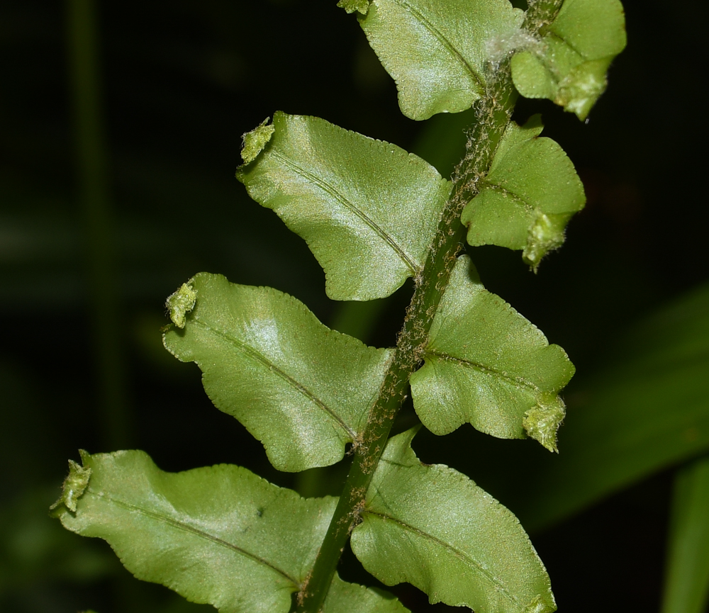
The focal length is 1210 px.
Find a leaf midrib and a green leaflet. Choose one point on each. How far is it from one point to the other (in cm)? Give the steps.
Leaf midrib: pixel (194, 532), depth ≈ 12.1 cm
Green leaflet: pixel (280, 370), depth ≈ 12.0 cm
Offset in the image plane ≈ 1.8 cm
Depth offset = 12.1 - 12.0 = 0.1 cm
Total distance = sqrt(offset in the image plane^2 + depth offset^2) = sqrt(1.8^2 + 0.1^2) = 1.8 cm
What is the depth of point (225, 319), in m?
0.118
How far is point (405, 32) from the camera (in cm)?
11.3
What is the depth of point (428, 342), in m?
0.115
